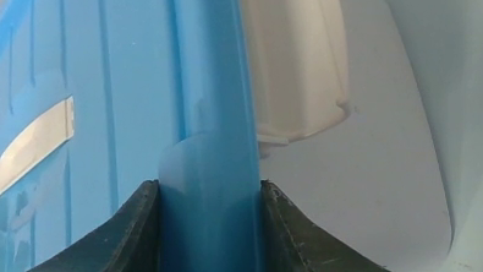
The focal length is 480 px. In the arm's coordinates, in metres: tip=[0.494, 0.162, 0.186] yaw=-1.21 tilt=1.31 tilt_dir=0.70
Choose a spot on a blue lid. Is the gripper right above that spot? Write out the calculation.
Blue lid: pixel (116, 21)
Spot straight below the gripper: (461, 216)
Error right in the image ~ -0.033 m
Error up in the image ~ 0.065 m
Image right, in the arm's axes = (cos(yaw), sin(yaw)) = (cos(-1.21), sin(-1.21)) = (0.353, -0.936)
Image up, in the arm's axes = (-sin(yaw), cos(yaw)) = (0.936, 0.353)
Move = error right * image right + error up * image up = -0.033 * (0.353, -0.936) + 0.065 * (0.936, 0.353) = (0.049, 0.054) m
New position = tip + move = (0.494, 0.162) + (0.049, 0.054) = (0.543, 0.216) m
Length of the move = sqrt(0.049**2 + 0.054**2) = 0.073 m
Lined up (within 0.02 m)? 0.073 >= 0.02, so no
